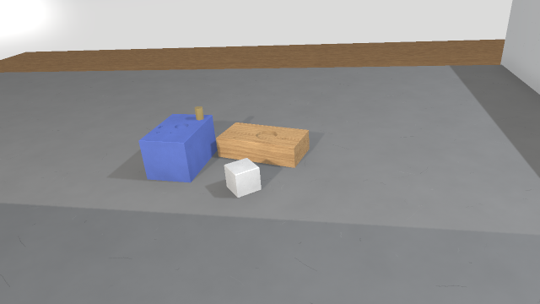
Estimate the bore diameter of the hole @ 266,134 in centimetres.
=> About 3.5 cm
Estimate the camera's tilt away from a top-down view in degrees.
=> About 64°
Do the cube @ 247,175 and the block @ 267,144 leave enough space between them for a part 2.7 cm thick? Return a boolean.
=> True
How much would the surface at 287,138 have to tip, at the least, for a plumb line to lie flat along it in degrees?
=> About 89°
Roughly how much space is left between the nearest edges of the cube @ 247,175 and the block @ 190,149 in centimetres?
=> About 5.9 cm
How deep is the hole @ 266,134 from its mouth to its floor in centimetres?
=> About 0.4 cm
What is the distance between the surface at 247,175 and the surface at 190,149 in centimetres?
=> About 10.6 cm
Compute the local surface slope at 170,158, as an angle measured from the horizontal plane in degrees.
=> About 90°
